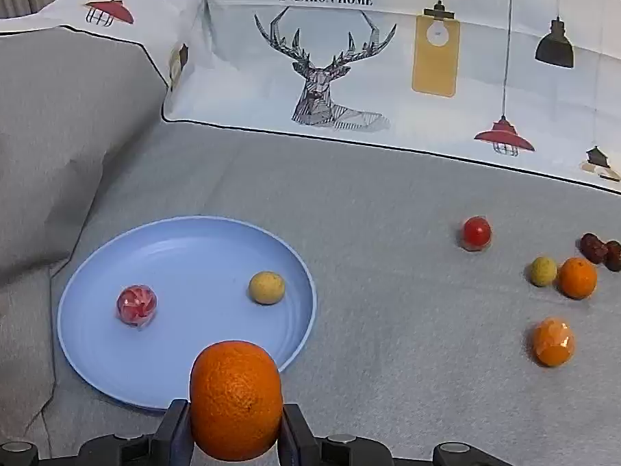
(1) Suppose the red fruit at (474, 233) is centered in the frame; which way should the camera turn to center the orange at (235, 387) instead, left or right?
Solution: Left.
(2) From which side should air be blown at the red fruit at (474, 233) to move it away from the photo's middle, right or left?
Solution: Left.
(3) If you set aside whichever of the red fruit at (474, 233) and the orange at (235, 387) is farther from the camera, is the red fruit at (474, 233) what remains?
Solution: No.
